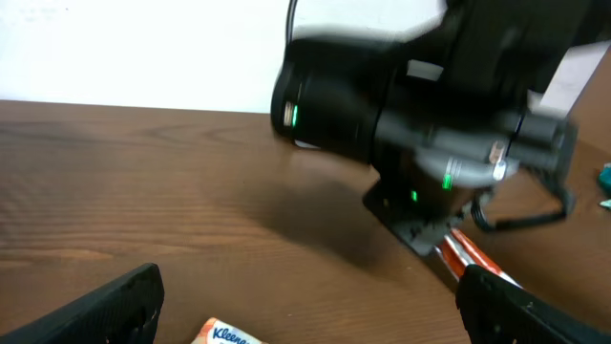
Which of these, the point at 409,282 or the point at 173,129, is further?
the point at 173,129

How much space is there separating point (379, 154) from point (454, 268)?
226 mm

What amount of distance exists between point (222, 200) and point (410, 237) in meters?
0.232

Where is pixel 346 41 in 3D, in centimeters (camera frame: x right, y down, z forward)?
(2.0, -6.7, 15.8)

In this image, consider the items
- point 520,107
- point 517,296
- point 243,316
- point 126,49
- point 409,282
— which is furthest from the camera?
point 126,49

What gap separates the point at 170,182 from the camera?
1.261 feet

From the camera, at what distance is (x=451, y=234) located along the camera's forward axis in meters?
0.337

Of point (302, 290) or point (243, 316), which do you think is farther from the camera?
point (302, 290)

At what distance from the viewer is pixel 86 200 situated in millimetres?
333

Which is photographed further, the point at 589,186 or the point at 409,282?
the point at 589,186

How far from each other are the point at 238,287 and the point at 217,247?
0.051m

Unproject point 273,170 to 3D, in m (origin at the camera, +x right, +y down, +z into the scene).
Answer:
(-0.050, -0.003, 0.450)

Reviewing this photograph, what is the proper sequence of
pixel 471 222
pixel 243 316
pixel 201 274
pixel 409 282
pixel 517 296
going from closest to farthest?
pixel 517 296
pixel 243 316
pixel 201 274
pixel 409 282
pixel 471 222

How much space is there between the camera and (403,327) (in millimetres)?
277

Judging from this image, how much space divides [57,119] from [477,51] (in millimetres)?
556

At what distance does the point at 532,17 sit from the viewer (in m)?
0.106

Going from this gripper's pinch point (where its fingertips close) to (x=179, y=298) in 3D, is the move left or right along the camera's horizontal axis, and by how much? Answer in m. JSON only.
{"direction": "left", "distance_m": 0.107}

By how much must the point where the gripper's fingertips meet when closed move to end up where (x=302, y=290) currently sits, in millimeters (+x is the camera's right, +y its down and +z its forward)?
(-4, 76, 195)

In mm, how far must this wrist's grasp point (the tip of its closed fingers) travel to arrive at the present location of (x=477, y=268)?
50

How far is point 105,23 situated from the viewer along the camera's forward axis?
0.466 m

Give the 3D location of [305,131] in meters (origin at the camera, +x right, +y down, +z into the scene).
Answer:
(-0.001, -0.022, 0.169)

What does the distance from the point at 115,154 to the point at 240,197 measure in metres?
0.185

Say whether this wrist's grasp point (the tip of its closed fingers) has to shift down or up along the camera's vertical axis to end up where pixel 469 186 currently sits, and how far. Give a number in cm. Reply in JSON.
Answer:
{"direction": "up", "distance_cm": 2.7}

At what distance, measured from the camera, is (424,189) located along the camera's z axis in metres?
0.186

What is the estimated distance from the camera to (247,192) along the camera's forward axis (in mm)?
398

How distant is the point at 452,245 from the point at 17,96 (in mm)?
660

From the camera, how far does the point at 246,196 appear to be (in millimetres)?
390
